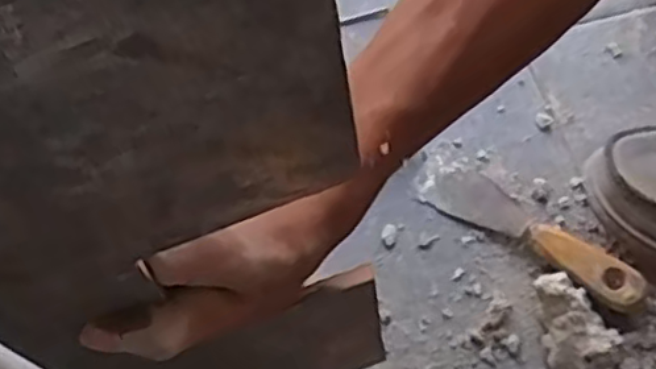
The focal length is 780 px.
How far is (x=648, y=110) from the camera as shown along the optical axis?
55.1 centimetres

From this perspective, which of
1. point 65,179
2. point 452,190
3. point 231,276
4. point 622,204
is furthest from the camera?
point 452,190

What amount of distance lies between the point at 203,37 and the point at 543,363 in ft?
1.183

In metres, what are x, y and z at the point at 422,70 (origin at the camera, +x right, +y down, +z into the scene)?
(0.041, -0.049, 0.337)

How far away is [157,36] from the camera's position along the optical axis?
0.582 feet

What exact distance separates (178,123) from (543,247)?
335 millimetres

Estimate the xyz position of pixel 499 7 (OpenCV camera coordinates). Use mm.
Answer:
(75, -77, 338)

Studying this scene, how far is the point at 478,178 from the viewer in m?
0.524

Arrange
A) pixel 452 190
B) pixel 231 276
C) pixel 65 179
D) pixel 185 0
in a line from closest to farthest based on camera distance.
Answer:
pixel 185 0 → pixel 65 179 → pixel 231 276 → pixel 452 190

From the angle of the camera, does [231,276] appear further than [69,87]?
Yes

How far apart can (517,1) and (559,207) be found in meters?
0.215

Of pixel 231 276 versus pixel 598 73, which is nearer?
pixel 231 276

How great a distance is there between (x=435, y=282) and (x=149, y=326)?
0.258m

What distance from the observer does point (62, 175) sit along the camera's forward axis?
210 mm

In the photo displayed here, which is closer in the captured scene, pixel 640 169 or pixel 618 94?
pixel 640 169

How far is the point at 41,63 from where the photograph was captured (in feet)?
0.568

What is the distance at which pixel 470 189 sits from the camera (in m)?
0.522

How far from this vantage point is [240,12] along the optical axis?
18.0 centimetres

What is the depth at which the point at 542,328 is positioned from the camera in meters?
0.475

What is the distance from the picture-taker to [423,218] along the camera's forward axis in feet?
1.716

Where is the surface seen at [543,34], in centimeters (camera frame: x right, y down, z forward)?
(9.9, -6.9, 35.9)

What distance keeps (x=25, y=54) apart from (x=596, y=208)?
0.397 meters

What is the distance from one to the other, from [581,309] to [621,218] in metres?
0.061
